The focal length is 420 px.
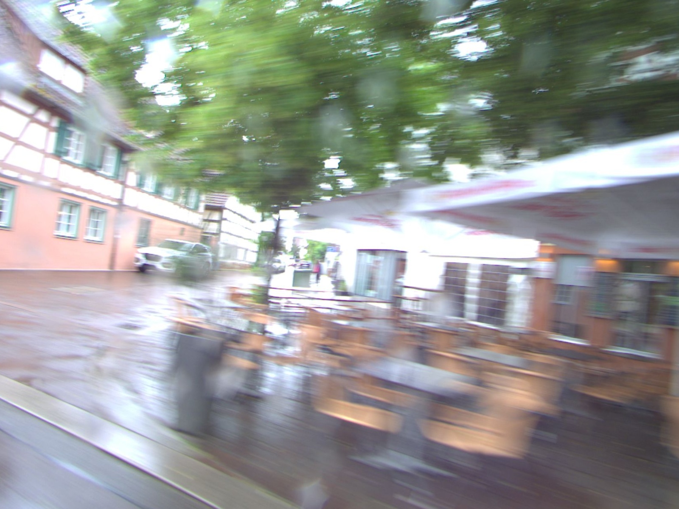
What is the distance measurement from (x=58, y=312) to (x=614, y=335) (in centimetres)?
1121

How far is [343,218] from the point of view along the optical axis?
8.85 meters

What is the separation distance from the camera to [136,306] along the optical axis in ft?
32.7

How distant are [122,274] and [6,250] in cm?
454

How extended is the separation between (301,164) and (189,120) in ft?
3.30

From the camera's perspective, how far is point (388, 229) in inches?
371

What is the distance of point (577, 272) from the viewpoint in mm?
9946

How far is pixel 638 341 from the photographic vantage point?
8.71 m

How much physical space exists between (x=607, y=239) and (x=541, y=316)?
4089 millimetres

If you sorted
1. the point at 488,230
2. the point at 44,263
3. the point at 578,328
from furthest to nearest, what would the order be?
the point at 44,263
the point at 578,328
the point at 488,230

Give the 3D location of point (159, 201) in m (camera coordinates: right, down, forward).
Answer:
(-8.74, -2.48, 20.09)

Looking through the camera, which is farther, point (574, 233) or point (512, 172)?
point (574, 233)

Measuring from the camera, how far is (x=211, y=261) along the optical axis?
3.36 meters

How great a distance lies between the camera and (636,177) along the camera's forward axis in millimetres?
2808

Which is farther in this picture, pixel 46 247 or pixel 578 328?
pixel 46 247

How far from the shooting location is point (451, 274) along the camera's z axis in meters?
15.0

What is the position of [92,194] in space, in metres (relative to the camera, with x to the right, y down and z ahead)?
(-9.38, -2.19, 15.61)

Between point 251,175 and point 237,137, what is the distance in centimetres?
248

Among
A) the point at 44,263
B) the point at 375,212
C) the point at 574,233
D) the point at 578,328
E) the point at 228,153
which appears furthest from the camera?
the point at 44,263

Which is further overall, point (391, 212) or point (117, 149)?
point (117, 149)

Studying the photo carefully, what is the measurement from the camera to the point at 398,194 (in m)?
7.78

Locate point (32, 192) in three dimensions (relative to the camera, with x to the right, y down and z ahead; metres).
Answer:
(-9.70, -1.87, 12.96)

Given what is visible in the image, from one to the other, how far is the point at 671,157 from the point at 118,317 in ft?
28.7
